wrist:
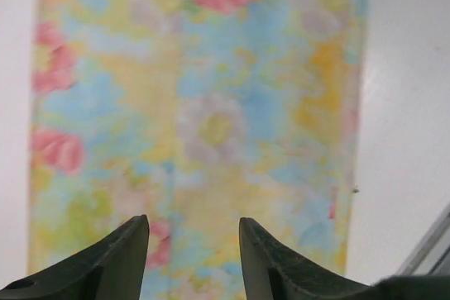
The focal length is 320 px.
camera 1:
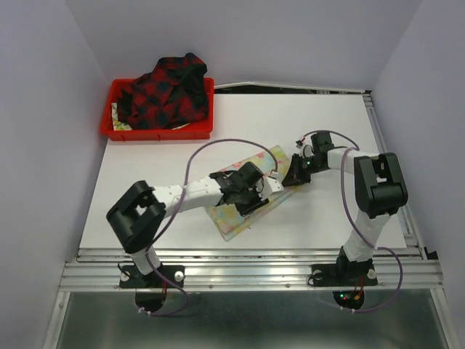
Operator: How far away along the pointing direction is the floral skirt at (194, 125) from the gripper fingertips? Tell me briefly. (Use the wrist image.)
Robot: Roughly 9.7cm ahead of the tips.
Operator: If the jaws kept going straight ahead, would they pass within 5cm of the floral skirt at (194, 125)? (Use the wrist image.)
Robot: yep
